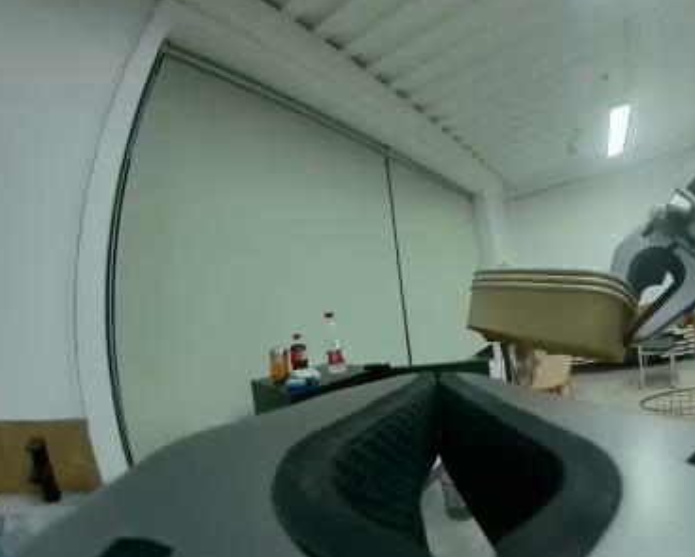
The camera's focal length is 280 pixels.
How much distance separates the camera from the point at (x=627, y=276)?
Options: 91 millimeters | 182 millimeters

182 millimeters

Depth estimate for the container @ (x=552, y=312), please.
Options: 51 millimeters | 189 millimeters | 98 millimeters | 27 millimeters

189 millimeters

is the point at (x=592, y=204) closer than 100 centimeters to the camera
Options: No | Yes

No

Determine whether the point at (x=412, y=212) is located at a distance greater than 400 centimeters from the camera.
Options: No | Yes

No

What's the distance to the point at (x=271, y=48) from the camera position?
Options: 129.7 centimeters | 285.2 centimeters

129.7 centimeters

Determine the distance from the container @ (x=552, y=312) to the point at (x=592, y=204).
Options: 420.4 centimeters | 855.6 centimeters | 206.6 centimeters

420.4 centimeters

